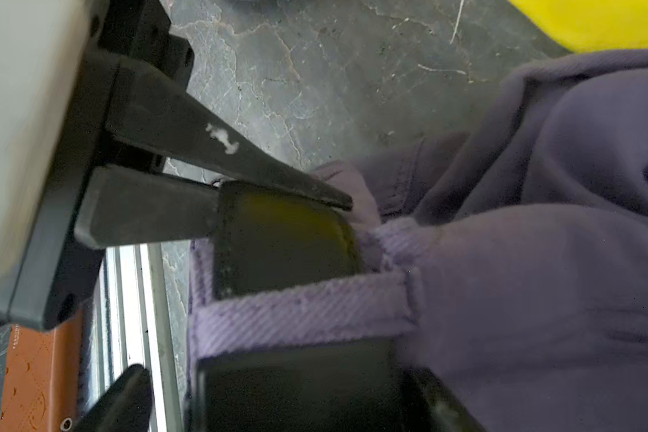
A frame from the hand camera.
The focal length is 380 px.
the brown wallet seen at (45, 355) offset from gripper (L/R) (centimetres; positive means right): -22.2
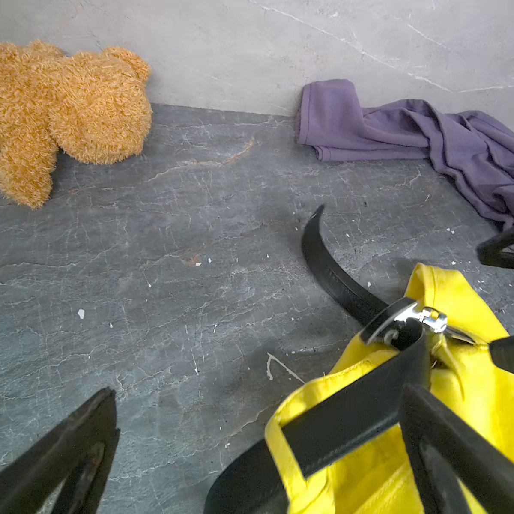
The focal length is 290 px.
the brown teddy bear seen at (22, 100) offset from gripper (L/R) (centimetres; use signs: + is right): -25.3
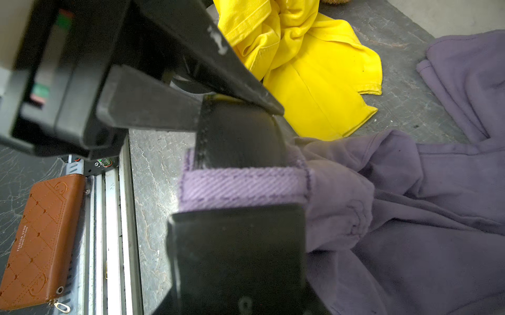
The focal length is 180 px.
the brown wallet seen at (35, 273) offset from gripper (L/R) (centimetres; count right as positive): -32.7
